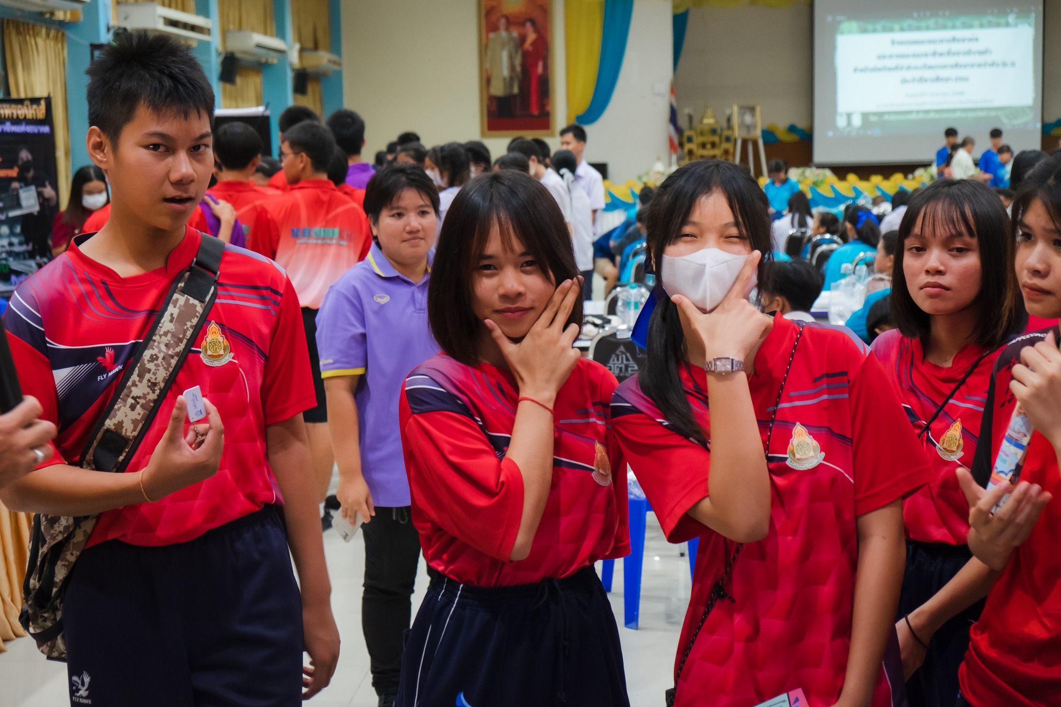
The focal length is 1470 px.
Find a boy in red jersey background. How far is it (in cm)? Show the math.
Location: (316, 257)
Edge pixels: (310, 120), (326, 523)
Size in the image = sqrt((326 - 310)**2 + (523 - 120)**2) = 403 px
Physical size ~ 132.6 cm
Depth = focal length * physical size / size in the image = 1470 * 132.6 / 403 = 483.7 cm
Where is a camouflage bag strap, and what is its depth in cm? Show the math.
Location: (118, 439)
Edge pixels: (29, 630), (216, 239)
Size in the image = sqrt((216 - 29)**2 + (630 - 239)**2) = 433 px
Physical size ~ 63.4 cm
Depth = focal length * physical size / size in the image = 1470 * 63.4 / 433 = 215.2 cm
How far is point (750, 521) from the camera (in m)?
2.029
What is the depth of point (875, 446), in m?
2.106
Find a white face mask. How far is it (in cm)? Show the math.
Location: (703, 277)
Edge pixels: (662, 277), (756, 276)
Size in the image = sqrt((756 - 662)**2 + (277 - 276)**2) = 94 px
Physical size ~ 13.4 cm
Depth = focal length * physical size / size in the image = 1470 * 13.4 / 94 = 209.6 cm
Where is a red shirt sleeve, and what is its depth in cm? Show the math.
Location: (462, 480)
Edge pixels: (403, 391), (512, 552)
Size in the image = sqrt((512 - 403)**2 + (552 - 391)**2) = 194 px
Physical size ~ 27.6 cm
Depth = focal length * physical size / size in the image = 1470 * 27.6 / 194 = 209.1 cm
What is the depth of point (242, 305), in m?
2.225
